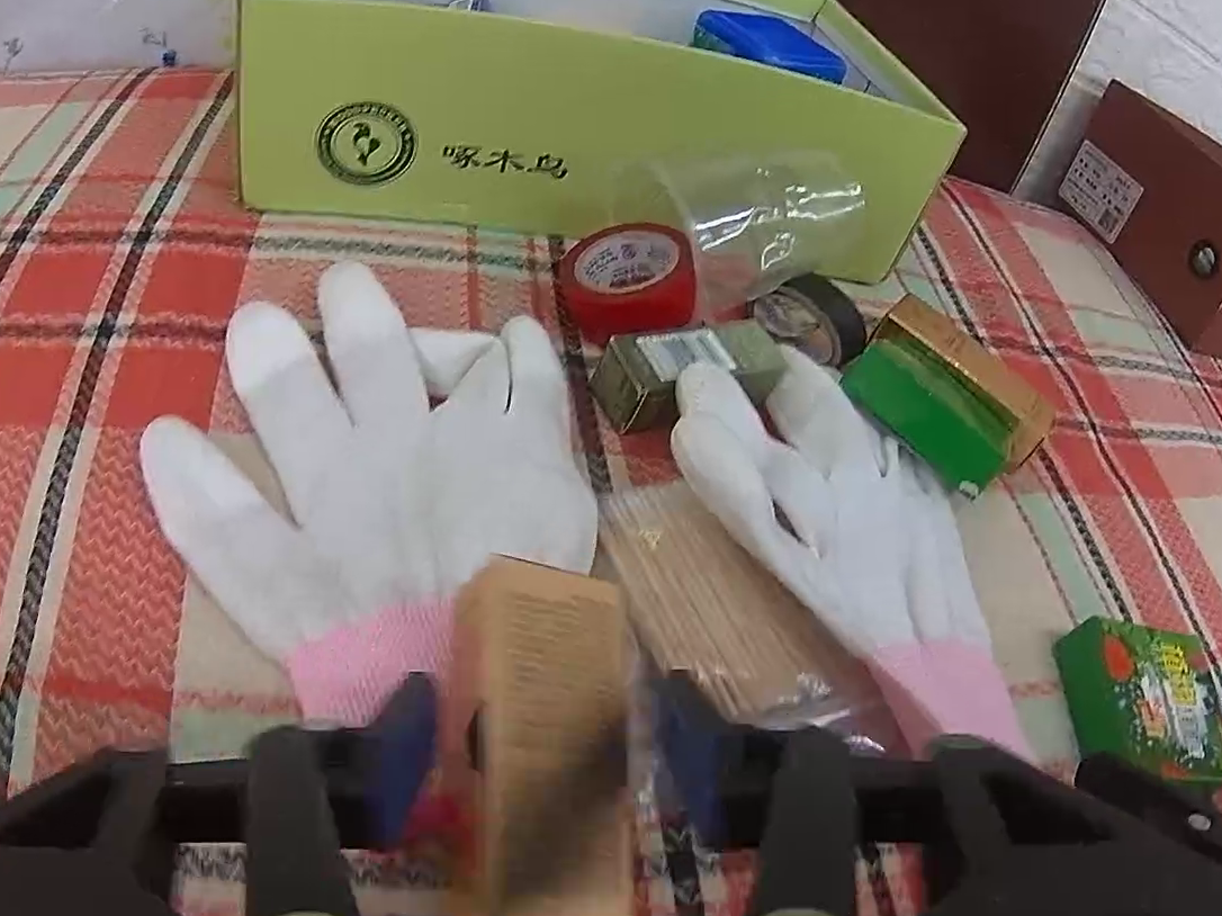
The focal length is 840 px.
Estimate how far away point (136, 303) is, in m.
0.245
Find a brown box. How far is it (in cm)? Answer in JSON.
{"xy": [539, 636], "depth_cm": 14.1}
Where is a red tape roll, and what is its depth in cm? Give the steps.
Location: (627, 280)
Opposite edges: (560, 295), (694, 266)
Size in the image = √((694 − 560)² + (295 − 266)²) = 137 px
True size ≈ 4.5 cm
Distance from the camera = focal length × true size / size in the image = 840 × 4.5 / 137 = 27.6 cm
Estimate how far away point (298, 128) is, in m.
0.263
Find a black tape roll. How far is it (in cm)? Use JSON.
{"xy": [808, 311], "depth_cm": 28.5}
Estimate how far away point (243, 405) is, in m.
0.229
